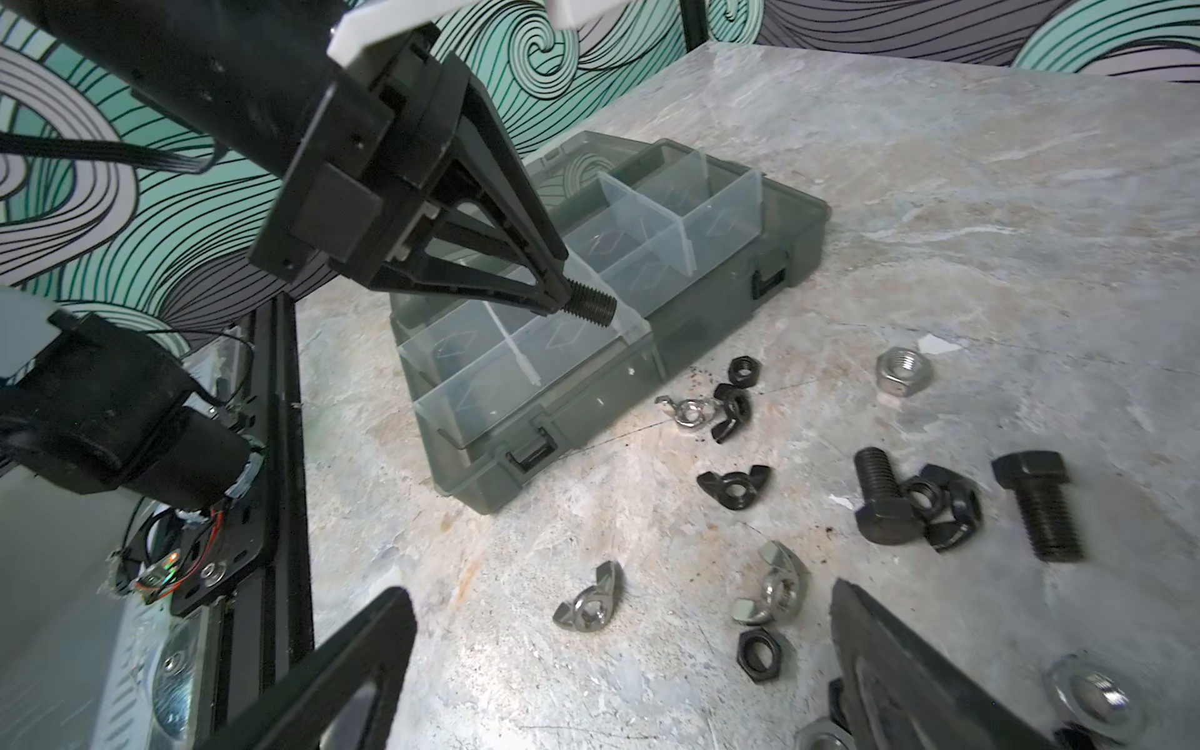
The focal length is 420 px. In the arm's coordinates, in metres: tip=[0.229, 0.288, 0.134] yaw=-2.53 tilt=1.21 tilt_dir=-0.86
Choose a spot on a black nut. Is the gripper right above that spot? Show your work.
Black nut: at (752, 665)
Where the gripper would land: (691, 690)
Gap right in the image ≈ 0.028 m
Gap up in the image ≈ 0.006 m
Image right, in the arm's axes = (cos(yaw), sin(yaw)) = (cos(-2.53), sin(-2.53)) = (-0.819, -0.574)
Image up, in the arm's axes = (-sin(yaw), cos(yaw)) = (0.574, -0.819)
Move = gap right × image right + gap up × image up = 0.028 × (-0.819, -0.574) + 0.006 × (0.574, -0.819) = (-0.019, -0.021) m
New position = tip + move = (0.229, 0.288) + (-0.019, -0.021) = (0.210, 0.267) m
Distance to move = √((-0.019)² + (-0.021)²) = 0.028 m
Lined up (within 0.02 m)? 0.028 ≥ 0.02, so no
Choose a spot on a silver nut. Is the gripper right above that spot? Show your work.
Silver nut: at (902, 365)
Where the gripper would land: (691, 690)
Gap right in the image ≈ 0.141 m
Gap up in the image ≈ 0.136 m
Image right, in the arm's axes = (cos(yaw), sin(yaw)) = (cos(-2.53), sin(-2.53)) = (-0.819, -0.574)
Image up, in the arm's axes = (-sin(yaw), cos(yaw)) = (0.574, -0.819)
Move = gap right × image right + gap up × image up = 0.141 × (-0.819, -0.574) + 0.136 × (0.574, -0.819) = (-0.037, -0.192) m
New position = tip + move = (0.229, 0.288) + (-0.037, -0.192) = (0.192, 0.096) m
Distance to move = √((-0.037)² + (-0.192)²) = 0.196 m
Lined up (within 0.02 m)? 0.196 ≥ 0.02, so no
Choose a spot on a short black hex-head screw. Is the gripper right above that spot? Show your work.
Short black hex-head screw: at (1031, 472)
Where the gripper would land: (691, 690)
Gap right in the image ≈ 0.157 m
Gap up in the image ≈ 0.061 m
Image right, in the arm's axes = (cos(yaw), sin(yaw)) = (cos(-2.53), sin(-2.53)) = (-0.819, -0.574)
Image up, in the arm's axes = (-sin(yaw), cos(yaw)) = (0.574, -0.819)
Move = gap right × image right + gap up × image up = 0.157 × (-0.819, -0.574) + 0.061 × (0.574, -0.819) = (-0.094, -0.140) m
New position = tip + move = (0.229, 0.288) + (-0.094, -0.140) = (0.135, 0.148) m
Distance to move = √((-0.094)² + (-0.140)²) = 0.169 m
Lined up (within 0.02 m)? 0.169 ≥ 0.02, so no
